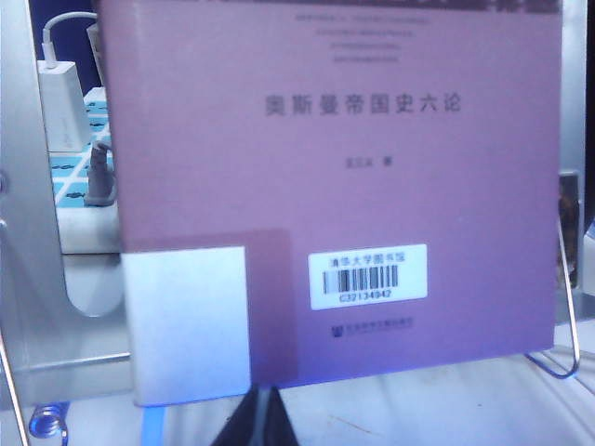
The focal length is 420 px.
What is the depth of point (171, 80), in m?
0.110
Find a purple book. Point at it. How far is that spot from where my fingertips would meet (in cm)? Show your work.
Where the fingertips would meet: pixel (264, 393), depth: about 9.5 cm
Purple book: pixel (326, 186), depth: about 12.1 cm
Forward = object depth - fingertip depth = 12.1 - 9.5 = 2.6 cm
Right of the fingertips: about 1.5 cm
Down from the fingertips: about -4.9 cm
Total distance = sqrt(forward^2 + right^2 + down^2) = sqrt(2.6^2 + 1.5^2 + (-4.9)^2) = 5.7 cm
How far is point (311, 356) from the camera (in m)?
0.129
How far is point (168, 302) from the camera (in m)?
0.117
